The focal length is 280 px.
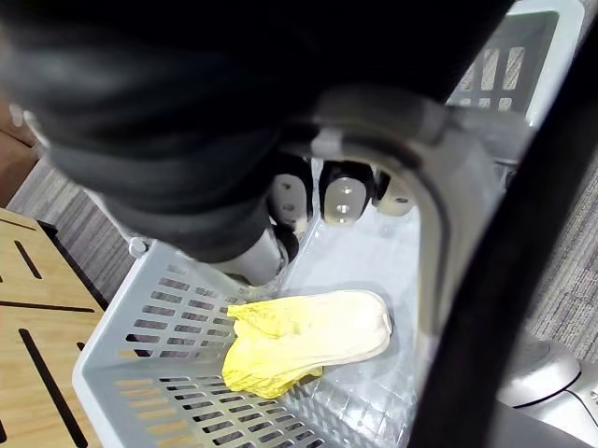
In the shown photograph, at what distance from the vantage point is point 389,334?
0.988ft

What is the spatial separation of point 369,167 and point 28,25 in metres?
0.08

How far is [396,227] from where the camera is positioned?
0.34 meters

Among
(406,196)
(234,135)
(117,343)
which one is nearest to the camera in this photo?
(234,135)

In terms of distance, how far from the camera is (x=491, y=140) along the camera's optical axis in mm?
68

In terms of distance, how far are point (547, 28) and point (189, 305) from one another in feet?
1.24

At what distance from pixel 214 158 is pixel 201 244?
0.088ft

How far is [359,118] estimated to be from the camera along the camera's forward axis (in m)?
0.06

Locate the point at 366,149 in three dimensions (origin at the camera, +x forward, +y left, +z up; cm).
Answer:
(6.6, -1.8, 2.0)

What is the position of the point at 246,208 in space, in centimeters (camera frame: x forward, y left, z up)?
(7.5, 1.2, 0.7)

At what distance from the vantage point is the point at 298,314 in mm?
329

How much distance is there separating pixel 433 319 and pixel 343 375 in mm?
282

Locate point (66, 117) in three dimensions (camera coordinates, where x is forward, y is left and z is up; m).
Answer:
(0.048, 0.039, 0.020)

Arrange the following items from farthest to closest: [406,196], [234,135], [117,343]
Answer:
1. [117,343]
2. [406,196]
3. [234,135]

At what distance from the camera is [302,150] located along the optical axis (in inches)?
2.76

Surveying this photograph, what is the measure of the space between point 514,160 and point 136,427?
0.29 m

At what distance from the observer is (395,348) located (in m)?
0.30

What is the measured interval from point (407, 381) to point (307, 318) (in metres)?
0.12

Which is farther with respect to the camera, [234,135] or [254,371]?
[254,371]

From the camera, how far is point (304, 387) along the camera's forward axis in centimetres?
32.8

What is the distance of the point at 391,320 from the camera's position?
1.011 feet

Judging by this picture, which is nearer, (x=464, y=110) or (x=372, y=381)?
(x=464, y=110)

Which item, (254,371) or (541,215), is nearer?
(541,215)
